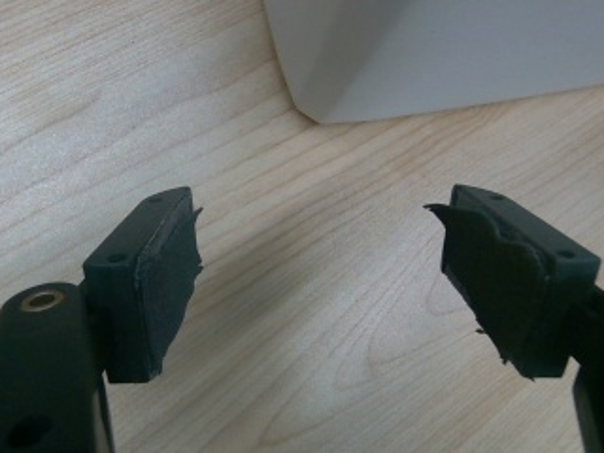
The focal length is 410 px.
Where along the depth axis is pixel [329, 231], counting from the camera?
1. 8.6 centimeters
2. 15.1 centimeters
2
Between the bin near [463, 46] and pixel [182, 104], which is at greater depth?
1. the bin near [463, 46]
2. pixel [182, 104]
2
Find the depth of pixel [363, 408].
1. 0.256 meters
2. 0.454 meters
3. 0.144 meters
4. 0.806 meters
3
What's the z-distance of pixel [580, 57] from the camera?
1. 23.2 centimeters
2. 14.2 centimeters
2
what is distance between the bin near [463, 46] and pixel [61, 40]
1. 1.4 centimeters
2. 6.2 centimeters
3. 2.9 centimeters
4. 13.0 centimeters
4
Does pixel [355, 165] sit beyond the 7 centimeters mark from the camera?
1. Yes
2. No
1
